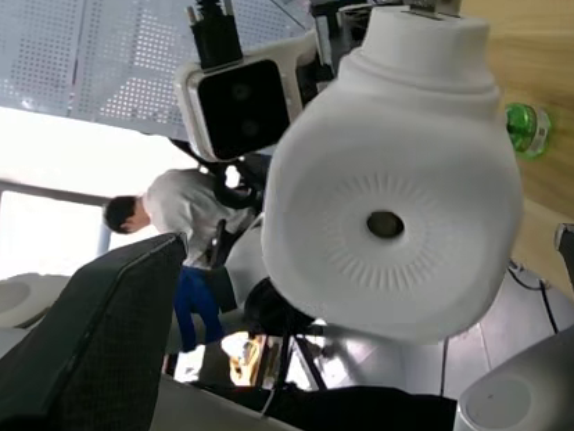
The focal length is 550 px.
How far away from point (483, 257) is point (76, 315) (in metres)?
0.079

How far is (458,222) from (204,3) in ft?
0.579

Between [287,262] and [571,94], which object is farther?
[571,94]

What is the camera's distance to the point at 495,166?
10.2cm

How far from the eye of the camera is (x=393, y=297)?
12.1cm

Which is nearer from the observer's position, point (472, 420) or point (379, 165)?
point (379, 165)

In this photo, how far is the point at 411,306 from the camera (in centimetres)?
12.0

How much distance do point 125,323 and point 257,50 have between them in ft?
0.639

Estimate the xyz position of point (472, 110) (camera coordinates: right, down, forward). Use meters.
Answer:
(0.036, -0.020, 0.102)

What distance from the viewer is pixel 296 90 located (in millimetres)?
256

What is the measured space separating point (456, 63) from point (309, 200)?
4.0cm

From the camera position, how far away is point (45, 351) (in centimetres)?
6.8

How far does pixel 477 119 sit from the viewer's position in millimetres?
103

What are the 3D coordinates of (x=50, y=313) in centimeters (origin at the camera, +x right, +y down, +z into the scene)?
(-3.1, 1.3, 7.5)

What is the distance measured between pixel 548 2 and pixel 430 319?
1.523ft

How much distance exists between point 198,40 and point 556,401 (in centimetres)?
40.9

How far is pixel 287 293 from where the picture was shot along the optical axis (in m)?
0.125

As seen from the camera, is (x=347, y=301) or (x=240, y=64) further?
(x=240, y=64)

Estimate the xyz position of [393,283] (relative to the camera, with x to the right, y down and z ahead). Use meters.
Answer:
(0.024, 0.015, 0.120)

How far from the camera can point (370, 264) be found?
4.74 inches

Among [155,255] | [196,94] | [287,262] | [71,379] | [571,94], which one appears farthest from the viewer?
[571,94]

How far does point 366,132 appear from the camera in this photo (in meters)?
0.103

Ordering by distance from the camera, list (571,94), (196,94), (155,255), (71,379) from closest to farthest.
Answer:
(71,379)
(155,255)
(196,94)
(571,94)
